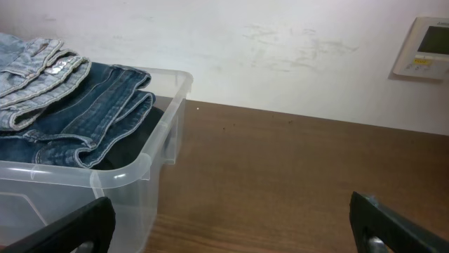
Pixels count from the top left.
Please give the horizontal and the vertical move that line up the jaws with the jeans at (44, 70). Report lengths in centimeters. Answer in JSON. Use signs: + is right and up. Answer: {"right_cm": -21.8, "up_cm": 1.8}
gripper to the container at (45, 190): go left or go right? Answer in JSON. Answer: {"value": "left"}
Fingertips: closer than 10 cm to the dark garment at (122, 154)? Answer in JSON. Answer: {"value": false}
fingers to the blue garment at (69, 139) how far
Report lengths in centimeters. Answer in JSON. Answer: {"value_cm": 20.2}
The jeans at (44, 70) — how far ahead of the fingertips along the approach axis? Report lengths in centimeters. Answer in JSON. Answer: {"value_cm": 20.4}
